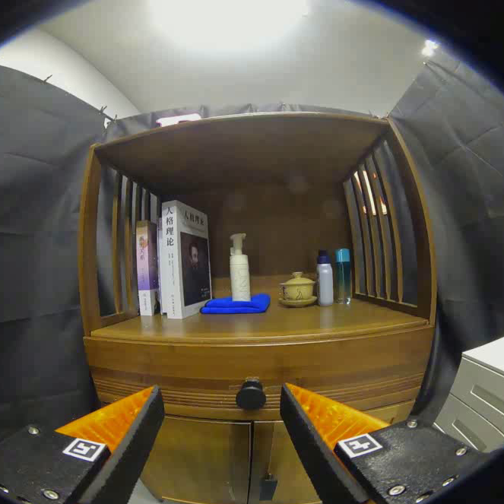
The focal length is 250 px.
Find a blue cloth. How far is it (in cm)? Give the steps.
Location: (219, 305)
Opposite edges: (204, 305), (269, 302)
Span in the image = sqrt((269 - 204)^2 + (305 - 302)^2) = 65 px
Actual span ≈ 13.3 cm
Depth = focal length * actual span / span in the image = 250 * 13.3 / 65 = 51.2 cm
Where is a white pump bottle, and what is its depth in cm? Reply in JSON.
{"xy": [239, 259], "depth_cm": 53.6}
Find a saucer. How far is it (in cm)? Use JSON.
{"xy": [310, 301], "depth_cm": 48.9}
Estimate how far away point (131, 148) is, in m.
0.37
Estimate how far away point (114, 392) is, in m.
0.32
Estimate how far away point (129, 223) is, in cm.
48.6
